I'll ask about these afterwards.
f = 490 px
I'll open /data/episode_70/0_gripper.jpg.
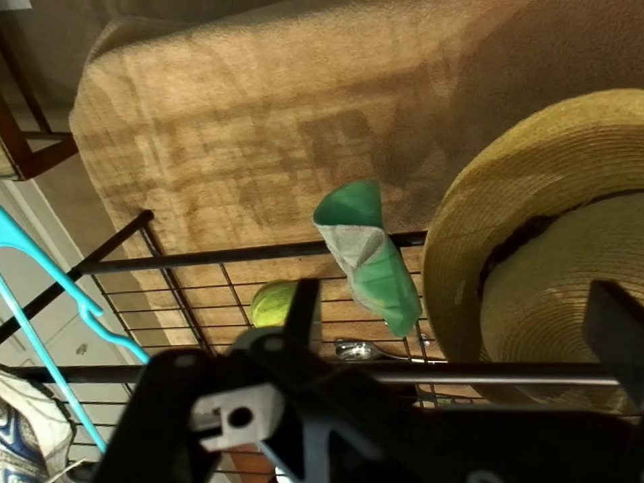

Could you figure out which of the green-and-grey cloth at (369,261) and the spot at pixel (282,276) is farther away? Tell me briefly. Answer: The more distant is the spot at pixel (282,276).
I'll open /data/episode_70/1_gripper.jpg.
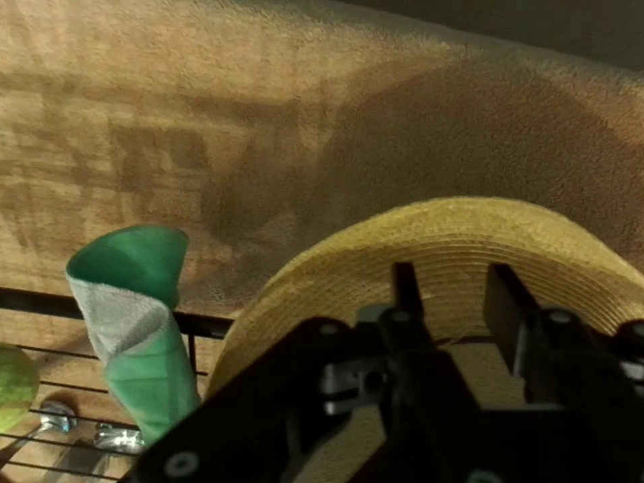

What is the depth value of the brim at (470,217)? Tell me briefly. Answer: 255 mm.
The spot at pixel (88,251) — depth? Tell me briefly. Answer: About 337 mm.
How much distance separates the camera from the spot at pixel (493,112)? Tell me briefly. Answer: Somewhere near 379 mm.
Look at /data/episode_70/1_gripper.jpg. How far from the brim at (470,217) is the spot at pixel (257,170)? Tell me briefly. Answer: Estimated: 235 mm.
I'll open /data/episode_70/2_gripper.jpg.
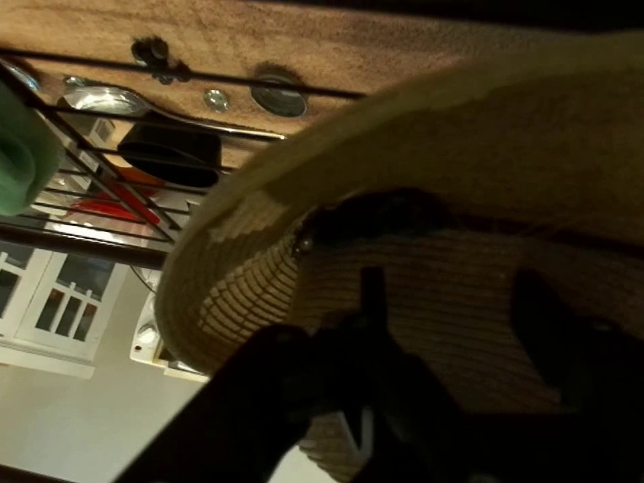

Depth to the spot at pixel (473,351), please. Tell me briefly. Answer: Close to 152 mm.
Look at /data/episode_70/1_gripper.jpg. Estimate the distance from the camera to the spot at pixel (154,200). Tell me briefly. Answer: 471 mm or so.
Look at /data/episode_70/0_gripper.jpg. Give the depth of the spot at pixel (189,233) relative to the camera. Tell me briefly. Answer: About 758 mm from the camera.
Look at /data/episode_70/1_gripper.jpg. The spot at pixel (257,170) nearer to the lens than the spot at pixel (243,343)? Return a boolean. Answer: false
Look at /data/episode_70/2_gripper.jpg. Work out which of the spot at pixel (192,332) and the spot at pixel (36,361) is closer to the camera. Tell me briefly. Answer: The spot at pixel (192,332), I think.
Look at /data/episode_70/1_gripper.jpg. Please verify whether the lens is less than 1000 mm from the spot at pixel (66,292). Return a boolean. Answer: true
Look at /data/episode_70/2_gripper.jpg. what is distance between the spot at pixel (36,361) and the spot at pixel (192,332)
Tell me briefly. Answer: approx 2591 mm
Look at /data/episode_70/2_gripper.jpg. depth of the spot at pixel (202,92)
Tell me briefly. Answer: Roughly 414 mm from the viewpoint.
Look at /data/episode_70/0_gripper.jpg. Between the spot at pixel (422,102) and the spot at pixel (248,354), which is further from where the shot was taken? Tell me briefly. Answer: The spot at pixel (422,102) lies farther out.
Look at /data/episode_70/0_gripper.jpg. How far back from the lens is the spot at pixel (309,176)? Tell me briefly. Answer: 640 mm from the camera.
